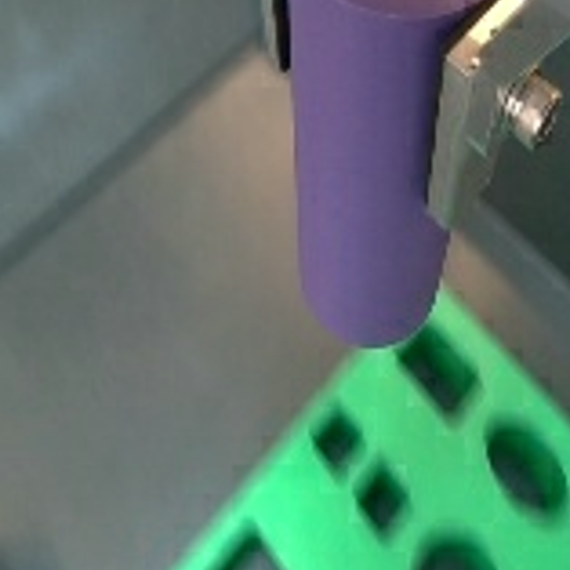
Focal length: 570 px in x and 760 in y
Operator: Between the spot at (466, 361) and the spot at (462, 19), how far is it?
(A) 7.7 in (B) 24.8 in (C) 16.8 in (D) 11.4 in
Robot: D
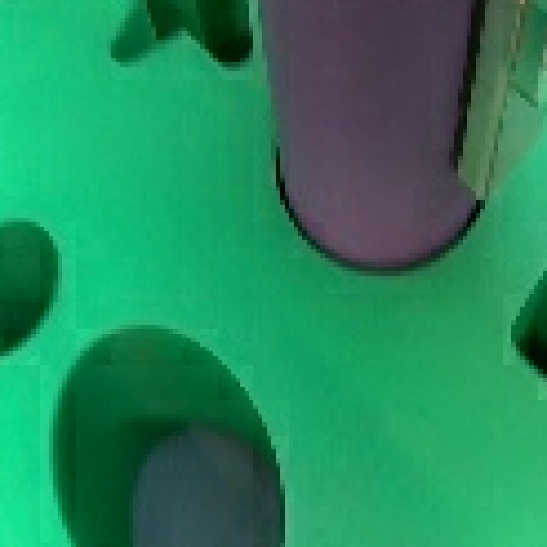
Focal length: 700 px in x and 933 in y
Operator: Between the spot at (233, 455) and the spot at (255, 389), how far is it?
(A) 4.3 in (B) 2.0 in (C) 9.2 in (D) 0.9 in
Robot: B
